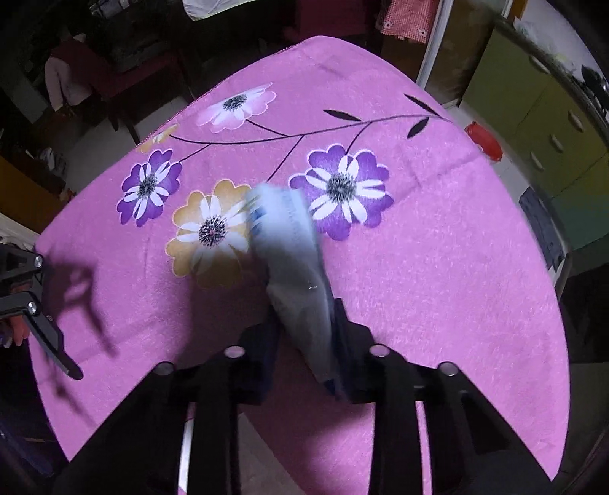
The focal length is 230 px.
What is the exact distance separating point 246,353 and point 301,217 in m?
0.074

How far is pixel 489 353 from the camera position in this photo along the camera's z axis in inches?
3.72

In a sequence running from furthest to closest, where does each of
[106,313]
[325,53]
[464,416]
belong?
[325,53]
[106,313]
[464,416]

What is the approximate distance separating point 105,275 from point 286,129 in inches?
7.08

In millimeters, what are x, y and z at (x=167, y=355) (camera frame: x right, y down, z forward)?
(-84, 65, 118)

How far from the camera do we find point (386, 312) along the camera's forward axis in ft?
0.373

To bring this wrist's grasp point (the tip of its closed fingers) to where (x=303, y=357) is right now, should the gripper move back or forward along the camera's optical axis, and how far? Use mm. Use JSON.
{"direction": "back", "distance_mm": 24}

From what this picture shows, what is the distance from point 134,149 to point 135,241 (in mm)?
107

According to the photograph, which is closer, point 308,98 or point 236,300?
point 236,300

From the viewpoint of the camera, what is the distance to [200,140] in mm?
163

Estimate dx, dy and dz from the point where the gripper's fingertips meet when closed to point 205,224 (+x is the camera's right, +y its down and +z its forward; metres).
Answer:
(-0.063, -0.054, 0.011)

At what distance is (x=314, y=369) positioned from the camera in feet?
0.335

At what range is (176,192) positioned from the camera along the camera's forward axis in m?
0.150

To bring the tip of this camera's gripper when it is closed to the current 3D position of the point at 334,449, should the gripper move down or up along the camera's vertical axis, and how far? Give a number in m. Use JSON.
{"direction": "down", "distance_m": 0.075}

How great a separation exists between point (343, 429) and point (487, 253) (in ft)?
0.424

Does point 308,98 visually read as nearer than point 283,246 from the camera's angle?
No

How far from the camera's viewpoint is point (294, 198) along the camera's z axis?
12.9 centimetres

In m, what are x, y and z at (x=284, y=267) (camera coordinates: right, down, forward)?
(-0.009, 0.008, 0.113)

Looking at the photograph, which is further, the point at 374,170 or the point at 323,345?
the point at 374,170

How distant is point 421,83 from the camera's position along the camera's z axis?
0.771 metres

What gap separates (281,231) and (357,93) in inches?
5.06

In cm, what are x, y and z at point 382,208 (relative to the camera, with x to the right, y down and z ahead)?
(4.6, -2.4, 12.7)

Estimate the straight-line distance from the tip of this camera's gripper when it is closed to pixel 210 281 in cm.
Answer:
5.8

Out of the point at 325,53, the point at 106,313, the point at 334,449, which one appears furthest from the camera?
the point at 325,53

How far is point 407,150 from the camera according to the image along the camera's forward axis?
0.131 meters

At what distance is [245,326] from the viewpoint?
12.1cm

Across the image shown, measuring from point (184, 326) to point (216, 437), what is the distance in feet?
0.308
